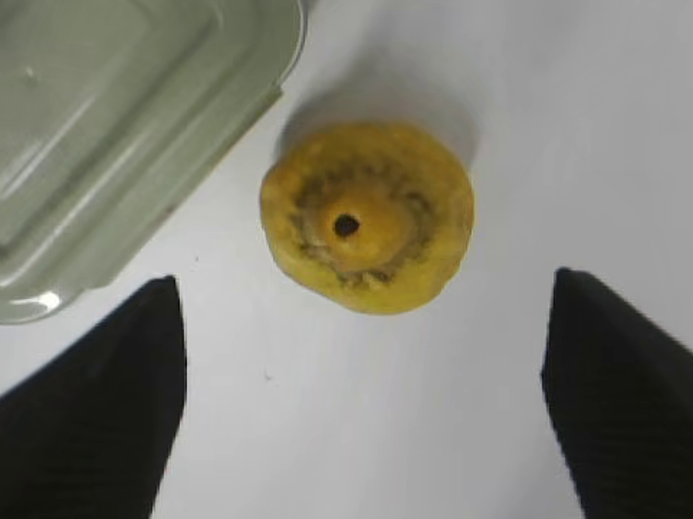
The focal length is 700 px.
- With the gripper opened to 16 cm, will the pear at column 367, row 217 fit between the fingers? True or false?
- True.
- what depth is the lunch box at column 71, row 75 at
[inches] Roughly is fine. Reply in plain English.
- Seen from the camera, the lunch box at column 71, row 75 lies at a depth of 8 in.
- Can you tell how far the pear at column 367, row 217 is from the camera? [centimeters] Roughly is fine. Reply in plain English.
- From where the picture was taken, the pear at column 367, row 217 is about 19 cm away.
